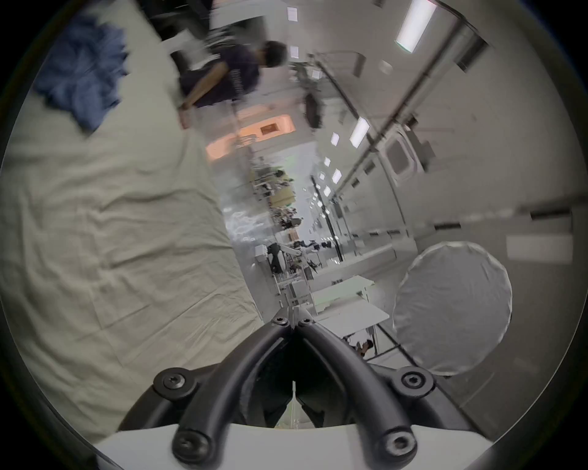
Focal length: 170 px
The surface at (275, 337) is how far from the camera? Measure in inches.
3.0
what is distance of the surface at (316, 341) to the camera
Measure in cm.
7.3
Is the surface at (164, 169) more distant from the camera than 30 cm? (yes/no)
Yes
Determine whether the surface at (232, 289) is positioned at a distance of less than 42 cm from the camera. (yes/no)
No
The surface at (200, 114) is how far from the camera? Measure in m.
0.700
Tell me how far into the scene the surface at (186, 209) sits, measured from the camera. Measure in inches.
21.0
